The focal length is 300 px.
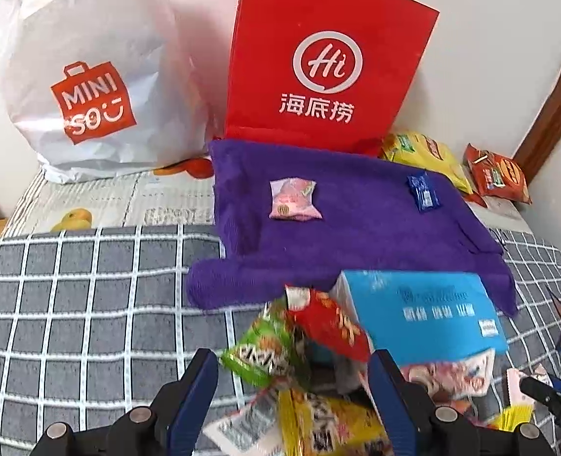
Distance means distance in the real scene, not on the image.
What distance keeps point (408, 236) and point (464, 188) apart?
22.6 centimetres

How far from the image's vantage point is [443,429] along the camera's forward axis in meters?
0.057

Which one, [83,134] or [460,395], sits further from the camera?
[83,134]

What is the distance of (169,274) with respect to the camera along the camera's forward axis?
0.841 ft

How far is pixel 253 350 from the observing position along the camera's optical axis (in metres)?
0.203

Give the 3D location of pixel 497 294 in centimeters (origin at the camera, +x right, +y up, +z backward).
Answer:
(26.6, -7.0, -29.8)

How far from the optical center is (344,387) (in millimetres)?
203

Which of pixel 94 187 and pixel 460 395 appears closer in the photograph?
pixel 460 395

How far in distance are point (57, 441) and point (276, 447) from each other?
0.148 metres

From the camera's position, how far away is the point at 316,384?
8.39 inches

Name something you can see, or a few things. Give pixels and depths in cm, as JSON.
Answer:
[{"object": "blue packet", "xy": [422, 191], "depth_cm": 40.3}, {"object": "green packet", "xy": [261, 354], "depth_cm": 19.9}, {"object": "yellow packet", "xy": [333, 438], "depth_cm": 14.4}, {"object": "white Miniso bag", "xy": [91, 73], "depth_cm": 24.3}, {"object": "blue box", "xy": [421, 315], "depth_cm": 20.6}, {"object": "red paper bag", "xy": [323, 58], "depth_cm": 32.5}]

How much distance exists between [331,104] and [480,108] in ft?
1.250

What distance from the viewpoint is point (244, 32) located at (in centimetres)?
29.1

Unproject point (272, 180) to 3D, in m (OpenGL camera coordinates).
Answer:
(-0.010, 0.058, -0.368)

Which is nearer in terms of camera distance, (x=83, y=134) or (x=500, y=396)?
(x=500, y=396)

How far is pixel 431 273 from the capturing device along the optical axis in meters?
0.241

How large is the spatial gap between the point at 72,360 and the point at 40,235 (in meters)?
0.143

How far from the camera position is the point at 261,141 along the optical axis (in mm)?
397
